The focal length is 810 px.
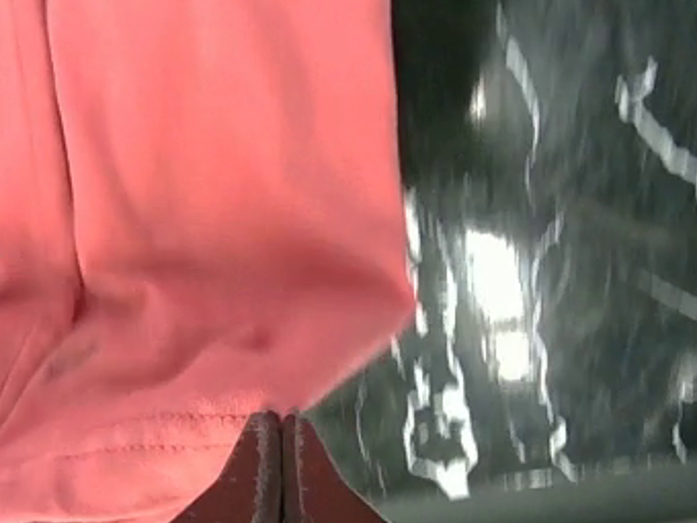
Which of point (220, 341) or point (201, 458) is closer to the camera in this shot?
point (201, 458)

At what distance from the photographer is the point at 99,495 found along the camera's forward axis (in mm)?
181

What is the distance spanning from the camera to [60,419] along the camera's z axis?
0.660 ft

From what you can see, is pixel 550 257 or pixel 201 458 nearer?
pixel 201 458

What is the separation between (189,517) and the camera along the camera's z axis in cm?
9.4

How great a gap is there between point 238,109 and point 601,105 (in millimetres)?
100

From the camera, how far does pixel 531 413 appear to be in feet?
0.86

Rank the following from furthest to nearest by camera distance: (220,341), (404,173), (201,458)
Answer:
(404,173) → (220,341) → (201,458)

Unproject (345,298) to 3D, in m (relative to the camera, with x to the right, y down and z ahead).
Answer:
(-0.001, 0.010, 0.221)

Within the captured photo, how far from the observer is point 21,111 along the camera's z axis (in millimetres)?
227

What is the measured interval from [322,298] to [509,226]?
0.06 metres

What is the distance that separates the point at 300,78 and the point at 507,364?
0.361 ft

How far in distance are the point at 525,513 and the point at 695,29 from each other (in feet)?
0.53

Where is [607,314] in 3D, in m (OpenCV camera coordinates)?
(0.079, 0.017, 0.250)

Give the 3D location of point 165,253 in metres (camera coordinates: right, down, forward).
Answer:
(-0.053, -0.002, 0.231)

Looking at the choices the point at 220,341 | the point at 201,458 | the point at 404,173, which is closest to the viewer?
the point at 201,458

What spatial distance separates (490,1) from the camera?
224 millimetres

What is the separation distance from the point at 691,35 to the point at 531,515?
0.16m

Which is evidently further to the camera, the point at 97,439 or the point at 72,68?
the point at 72,68

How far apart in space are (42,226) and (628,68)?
0.17 metres

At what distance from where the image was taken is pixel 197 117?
0.725ft

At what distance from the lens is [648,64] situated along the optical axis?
0.23 meters

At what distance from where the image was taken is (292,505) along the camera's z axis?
10.0 cm
